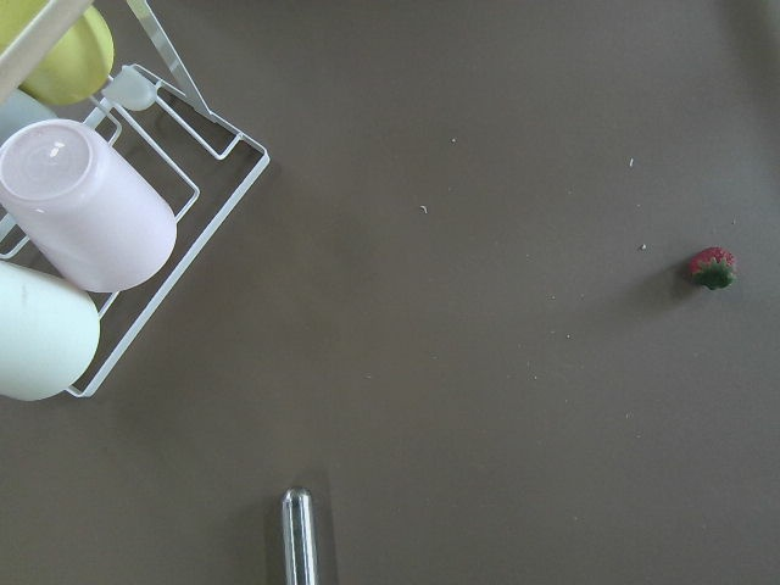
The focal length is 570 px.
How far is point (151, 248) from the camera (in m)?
0.329
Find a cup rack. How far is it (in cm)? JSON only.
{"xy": [46, 27], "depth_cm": 27.1}
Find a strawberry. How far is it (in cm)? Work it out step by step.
Pixel: (713, 267)
Edges: (712, 248), (712, 289)
Size in the image = 289 - 248 = 41 px
Actual size ≈ 3.2 cm
Depth = focal length · actual size / size in the image = 570 · 3.2 / 41 = 44.5 cm
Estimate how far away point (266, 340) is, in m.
0.425
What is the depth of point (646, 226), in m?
0.454
